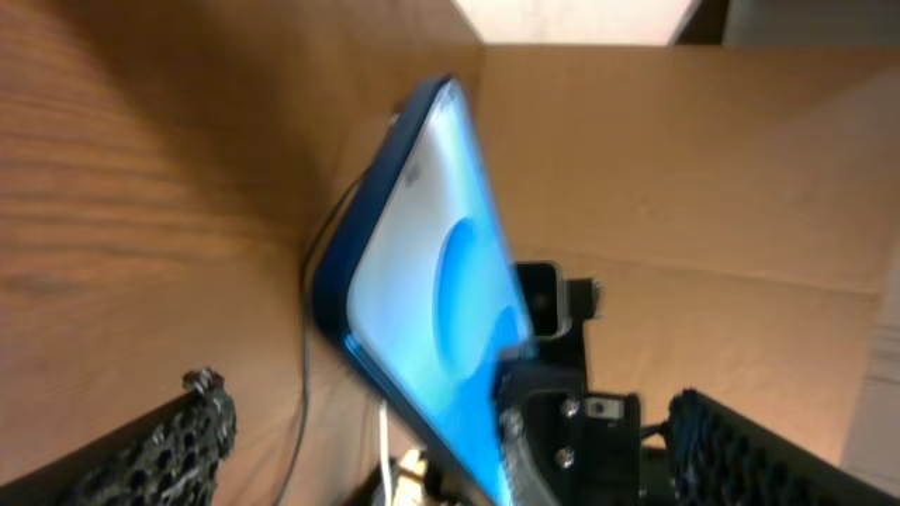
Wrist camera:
> Is my end effector aligned on the phone at (419, 309) inside 0.97 cm? True or false?
False.
> By how much should the gripper move forward to bring its tips level with the phone at (419, 309)? Measure in centimetres. Use a full sentence.
For the fingertips to be even with the phone at (419, 309), the arm must advance 1.1 cm.
